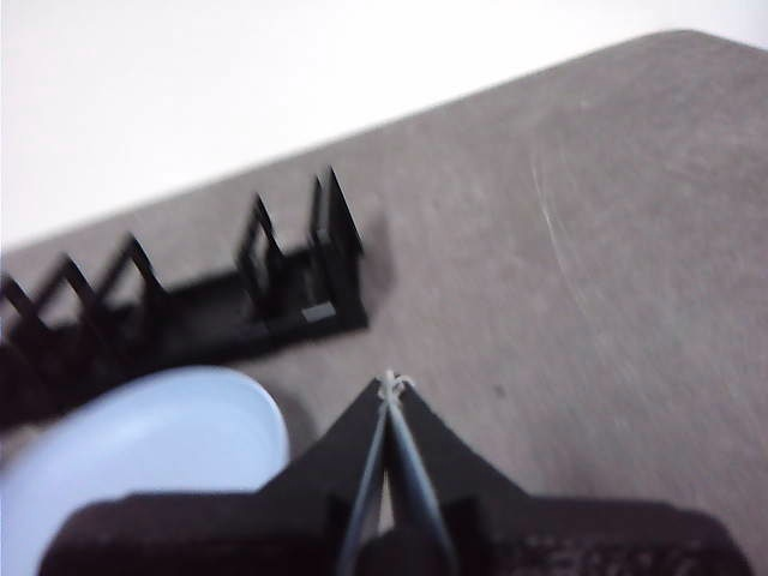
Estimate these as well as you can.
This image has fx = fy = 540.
[request] What's the sideways correction so the jaws line up with the blue plate at x=138, y=462?
[reply] left: 0.158 m
[request] How far in front of the tool tip does the blue plate at x=138, y=462 sit along the tool axis, ignoring sideways offset?
[reply] 0.161 m
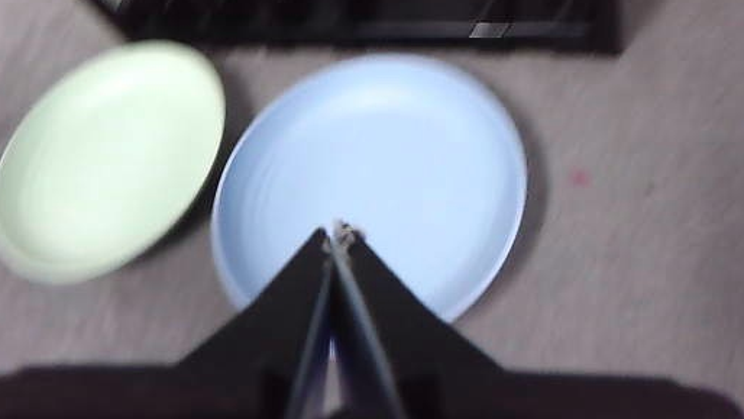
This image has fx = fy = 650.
[request] What's the sideways correction so the jaws line up with the blue plate at x=369, y=180?
[reply] right: 0.019 m
[request] How far in front of the tool tip does the blue plate at x=369, y=180 sit along the tool axis, ignoring sideways offset?
[reply] 0.271 m
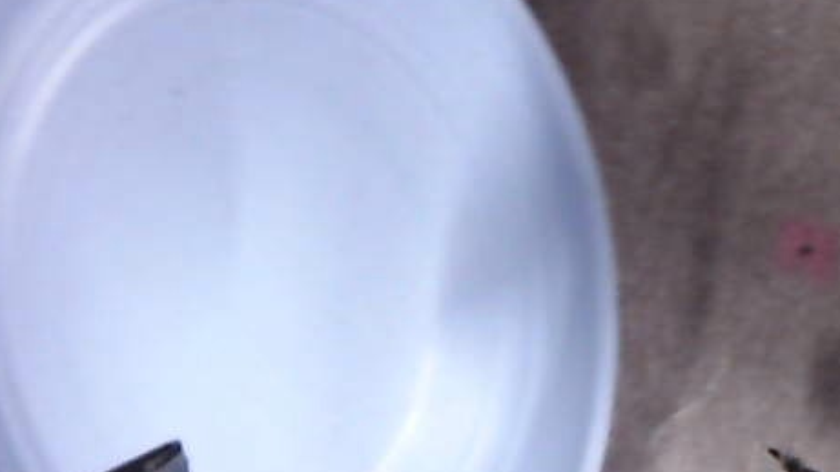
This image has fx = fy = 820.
[request] What's the sideways correction so the jaws line up with the blue plate at x=239, y=292?
[reply] left: 0.060 m
[request] How far in front of the tool tip does the blue plate at x=239, y=292 sit along the tool axis, ignoring sideways offset?
[reply] 0.072 m
